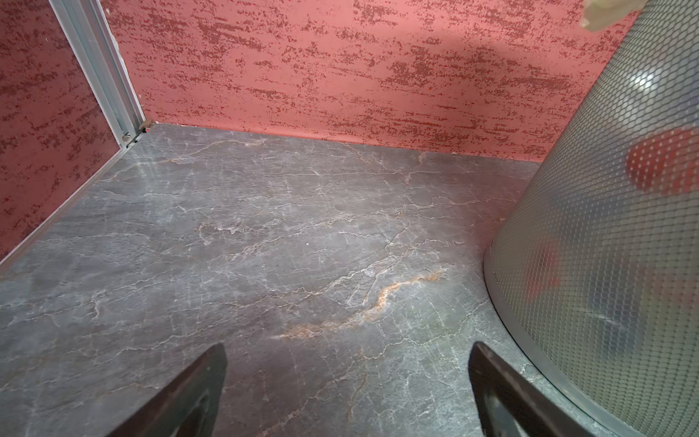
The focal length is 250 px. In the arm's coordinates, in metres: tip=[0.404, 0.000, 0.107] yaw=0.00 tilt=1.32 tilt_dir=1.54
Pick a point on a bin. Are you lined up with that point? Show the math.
Bin: pixel (605, 227)
Spot straight below the gripper: (323, 422)
Gap right in the picture ≈ 0.160 m
Gap up in the picture ≈ 0.071 m
Picture right, in the arm's axes = (cos(yaw), sin(yaw)) = (cos(0.00), sin(0.00)) = (1.000, 0.000)
Picture up, in the arm's axes = (-sin(yaw), cos(yaw)) = (0.000, 1.000)
Move = gap right × picture right + gap up × picture up = 0.160 × (1.000, 0.000) + 0.071 × (0.000, 1.000) = (0.160, 0.071) m
New position = tip + move = (0.404, 0.000) + (0.160, 0.071) = (0.564, 0.071) m
Length of the move = √(0.160² + 0.071²) = 0.175 m
Lined up (within 0.02 m)? 0.175 ≥ 0.02, so no
